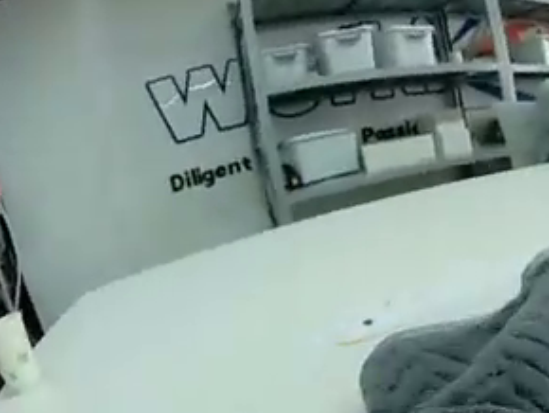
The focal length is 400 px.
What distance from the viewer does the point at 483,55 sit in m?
2.515

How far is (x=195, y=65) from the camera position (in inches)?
97.31

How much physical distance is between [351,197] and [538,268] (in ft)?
7.826

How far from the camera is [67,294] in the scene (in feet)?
7.505

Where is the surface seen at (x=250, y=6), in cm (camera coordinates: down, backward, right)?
(-101.3, -187.4, -18.3)

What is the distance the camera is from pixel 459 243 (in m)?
0.477

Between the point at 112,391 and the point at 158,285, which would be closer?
the point at 112,391

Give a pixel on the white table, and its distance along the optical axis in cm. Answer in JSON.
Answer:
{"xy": [158, 400], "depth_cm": 30.0}

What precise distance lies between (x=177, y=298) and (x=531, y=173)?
91.3cm

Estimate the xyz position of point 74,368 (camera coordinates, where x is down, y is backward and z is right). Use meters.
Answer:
(0.176, -0.424, -0.260)

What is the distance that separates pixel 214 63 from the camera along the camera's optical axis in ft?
8.179

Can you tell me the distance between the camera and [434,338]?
18.2cm

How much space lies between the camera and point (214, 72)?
8.191 ft

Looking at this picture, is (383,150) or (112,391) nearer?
(112,391)

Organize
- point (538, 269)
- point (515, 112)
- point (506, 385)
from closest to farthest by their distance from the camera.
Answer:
point (506, 385) → point (538, 269) → point (515, 112)

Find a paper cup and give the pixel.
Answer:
(10, 349)

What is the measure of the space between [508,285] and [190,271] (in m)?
0.568

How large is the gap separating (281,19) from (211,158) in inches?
38.77

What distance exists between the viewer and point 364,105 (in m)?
2.653
